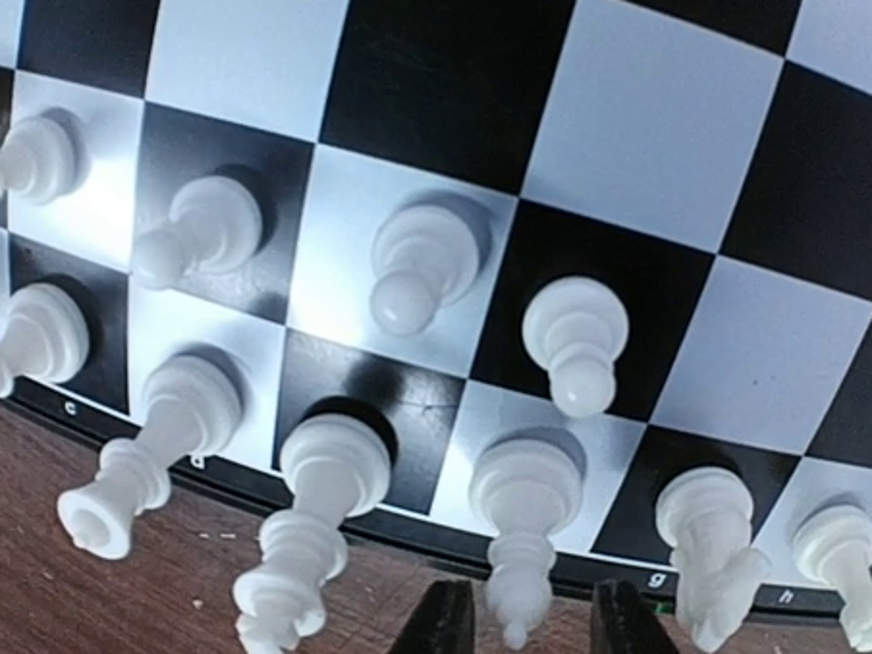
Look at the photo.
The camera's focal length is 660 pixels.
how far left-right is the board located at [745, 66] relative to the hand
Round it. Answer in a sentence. Centering the tool tip on the board located at [745, 66] calls for a sideways translation of 0.03 meters right.
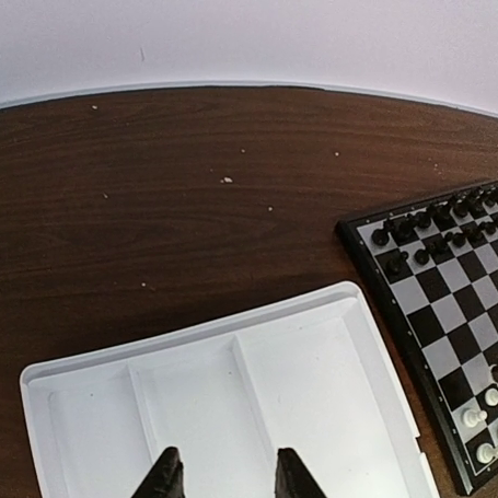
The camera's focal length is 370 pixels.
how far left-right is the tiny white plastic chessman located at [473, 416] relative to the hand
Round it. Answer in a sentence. Centering the tool tip on the tiny white plastic chessman located at [473, 416] calls for a sideways translation of 0.21 meters right.
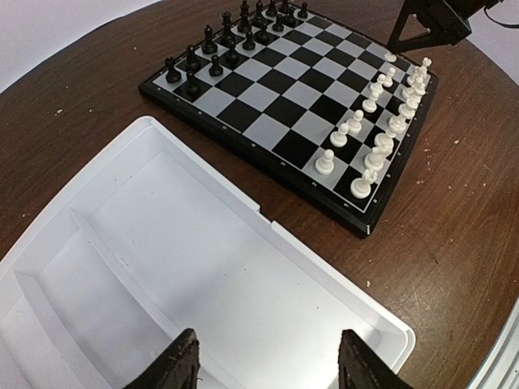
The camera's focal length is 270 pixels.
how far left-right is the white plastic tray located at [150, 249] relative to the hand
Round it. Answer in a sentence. Centering the tool tip on the white plastic tray located at [150, 249] calls for a sideways translation of 0.10 meters left.
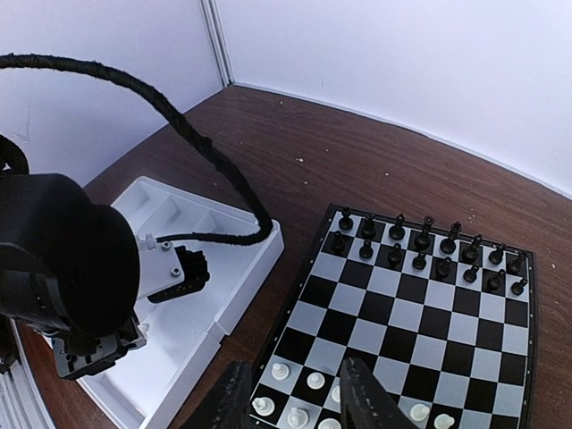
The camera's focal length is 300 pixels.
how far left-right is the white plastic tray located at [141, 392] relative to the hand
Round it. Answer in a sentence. Centering the tool tip on the white plastic tray located at [141, 392] calls for a sideways translation of 0.16 meters left.
